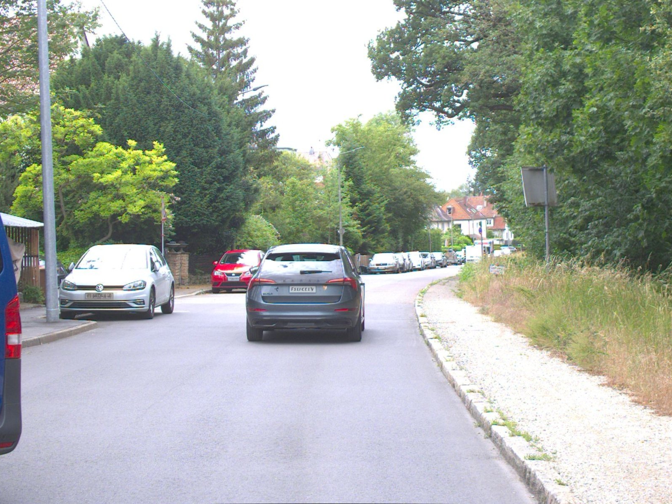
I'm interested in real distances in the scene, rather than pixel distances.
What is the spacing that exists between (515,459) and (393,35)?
64.2m

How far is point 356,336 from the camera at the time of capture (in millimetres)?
20849

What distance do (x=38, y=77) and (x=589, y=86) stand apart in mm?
10219

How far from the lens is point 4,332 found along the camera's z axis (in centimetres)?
761

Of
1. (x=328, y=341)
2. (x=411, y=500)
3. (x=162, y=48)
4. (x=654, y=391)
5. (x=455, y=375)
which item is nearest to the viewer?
(x=411, y=500)

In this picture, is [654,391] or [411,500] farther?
[654,391]

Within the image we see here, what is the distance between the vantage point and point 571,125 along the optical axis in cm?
2927

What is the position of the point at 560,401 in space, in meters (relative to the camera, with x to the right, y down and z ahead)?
(1.98, 1.31, 12.70)

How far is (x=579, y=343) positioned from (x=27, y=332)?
33.9 feet

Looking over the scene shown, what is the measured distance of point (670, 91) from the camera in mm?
17577

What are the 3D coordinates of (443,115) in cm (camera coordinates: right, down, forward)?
(535, -678, 7178)

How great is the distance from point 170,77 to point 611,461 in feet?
141

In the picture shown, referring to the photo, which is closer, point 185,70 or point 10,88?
point 10,88

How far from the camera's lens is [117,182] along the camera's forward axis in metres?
43.8

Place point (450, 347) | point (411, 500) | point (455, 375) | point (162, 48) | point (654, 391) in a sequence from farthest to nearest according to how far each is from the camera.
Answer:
point (162, 48), point (450, 347), point (455, 375), point (654, 391), point (411, 500)

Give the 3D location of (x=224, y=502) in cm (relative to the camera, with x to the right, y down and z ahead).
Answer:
(-66, 148, 855)

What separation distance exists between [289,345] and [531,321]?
12.5 ft

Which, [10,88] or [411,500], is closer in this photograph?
[411,500]

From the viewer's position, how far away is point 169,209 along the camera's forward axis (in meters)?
46.6

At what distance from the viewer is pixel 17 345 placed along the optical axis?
7.65 metres

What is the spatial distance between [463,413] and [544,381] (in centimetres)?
185

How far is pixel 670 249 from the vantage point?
115ft

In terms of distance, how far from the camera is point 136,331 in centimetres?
2430
